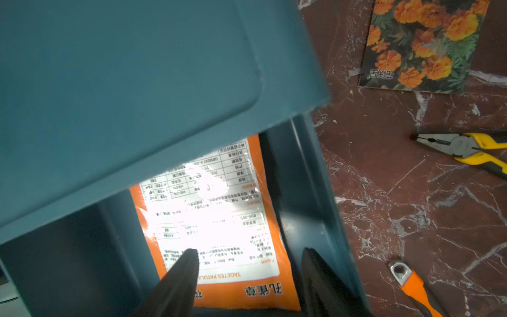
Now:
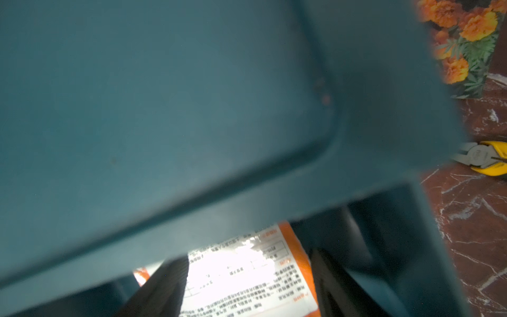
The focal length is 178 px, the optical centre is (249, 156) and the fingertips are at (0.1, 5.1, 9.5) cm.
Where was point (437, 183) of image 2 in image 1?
[423, 173]
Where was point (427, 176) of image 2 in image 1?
[414, 165]
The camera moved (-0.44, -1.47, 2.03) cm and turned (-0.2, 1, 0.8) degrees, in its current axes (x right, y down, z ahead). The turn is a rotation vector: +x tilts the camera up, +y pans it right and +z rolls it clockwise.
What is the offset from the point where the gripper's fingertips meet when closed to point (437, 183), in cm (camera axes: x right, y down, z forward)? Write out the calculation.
Same point in image 1: (423, 173)
Lens distortion: small
Corrected for the turn = (423, 173) rotated by (0.2, -1, -0.8) degrees = (417, 170)
Parallax in x = 417 − 437 = -20 px
Pixels from centre = 417 − 249 = 168 px
Depth = (focal length × move right − pixels from centre × move ahead) ÷ parallax = (178 × (-0.44) − 168 × 2.03) ÷ (-20) = (-78.32 − 341.04) ÷ (-20) = -419.36 ÷ (-20) = 21.0 cm
Right of the camera = (x − centre x) × depth ÷ focal length = (437 − 249) × 21.0 ÷ 178 = 22.2 cm
Down from the camera = (y − centre y) × depth ÷ focal length = (183 − 156) × 21.0 ÷ 178 = 3.2 cm
Offset = (right, down, depth) − fingertips = (22.2, 3.2, 21.0) − (0.1, 5.1, 9.5) = (22.1, -1.9, 11.5) cm
Between the fingers? no
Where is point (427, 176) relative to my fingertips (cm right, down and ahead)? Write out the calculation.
Same point in image 1: (414, 165)
Lens distortion: small
Corrected for the turn = (414, 165) rotated by (0.2, -1, -0.8) degrees = (408, 162)
Parallax in x = 408 − 427 = -19 px
Pixels from centre = 408 − 249 = 159 px
Depth = (focal length × move right − pixels from centre × move ahead) ÷ parallax = (178 × (-0.44) − 159 × 2.03) ÷ (-19) = (-78.32 − 322.77) ÷ (-19) = -401.09 ÷ (-19) = 21.1 cm
Right of the camera = (x − centre x) × depth ÷ focal length = (427 − 249) × 21.1 ÷ 178 = 21.1 cm
Down from the camera = (y − centre y) × depth ÷ focal length = (176 − 156) × 21.1 ÷ 178 = 2.4 cm
Offset = (right, down, depth) − fingertips = (21.1, 2.4, 21.1) − (0.1, 5.1, 9.5) = (21.0, -2.7, 11.6) cm
Between the fingers? no
